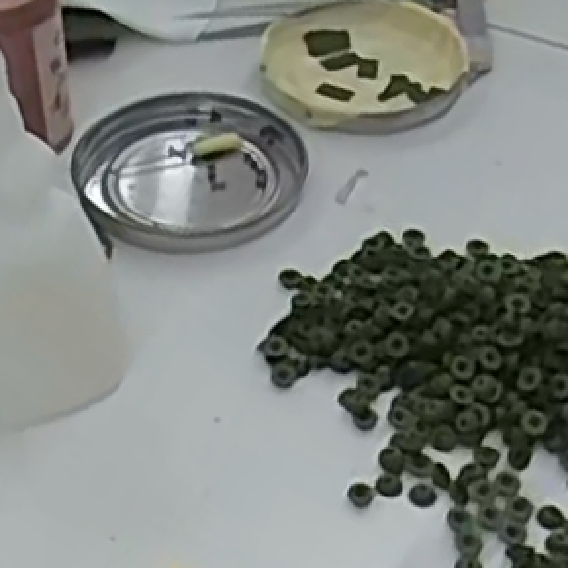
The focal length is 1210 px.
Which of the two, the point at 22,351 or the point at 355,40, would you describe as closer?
the point at 22,351

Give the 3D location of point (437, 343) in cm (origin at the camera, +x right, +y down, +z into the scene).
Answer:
(4.4, 1.7, 34.7)

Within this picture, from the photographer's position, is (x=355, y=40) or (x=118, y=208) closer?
(x=118, y=208)

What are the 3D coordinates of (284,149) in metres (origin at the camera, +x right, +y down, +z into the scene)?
(0.000, -0.048, 0.429)

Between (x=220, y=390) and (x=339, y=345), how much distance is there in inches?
1.47

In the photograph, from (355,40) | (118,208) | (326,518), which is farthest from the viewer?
(355,40)

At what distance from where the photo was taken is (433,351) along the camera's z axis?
348mm

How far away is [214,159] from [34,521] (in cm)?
15.9

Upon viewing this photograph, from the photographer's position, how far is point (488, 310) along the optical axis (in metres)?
0.35

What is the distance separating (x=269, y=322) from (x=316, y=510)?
0.07 m

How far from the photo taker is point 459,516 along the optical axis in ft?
1.04

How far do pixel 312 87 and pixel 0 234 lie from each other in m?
0.19

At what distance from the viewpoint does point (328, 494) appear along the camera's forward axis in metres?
0.33

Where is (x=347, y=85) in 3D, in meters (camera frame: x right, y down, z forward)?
(0.025, -0.077, 0.465)

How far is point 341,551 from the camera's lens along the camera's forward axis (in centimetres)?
31.2

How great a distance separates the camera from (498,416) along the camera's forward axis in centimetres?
33.7

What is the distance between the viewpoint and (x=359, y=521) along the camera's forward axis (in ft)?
1.05

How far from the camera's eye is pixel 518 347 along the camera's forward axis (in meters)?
0.34

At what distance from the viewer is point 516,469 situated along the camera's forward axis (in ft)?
1.08

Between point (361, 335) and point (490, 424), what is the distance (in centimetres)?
4.7

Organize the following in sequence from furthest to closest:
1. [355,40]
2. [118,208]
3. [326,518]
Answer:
[355,40]
[118,208]
[326,518]

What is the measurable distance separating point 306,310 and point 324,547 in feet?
0.27
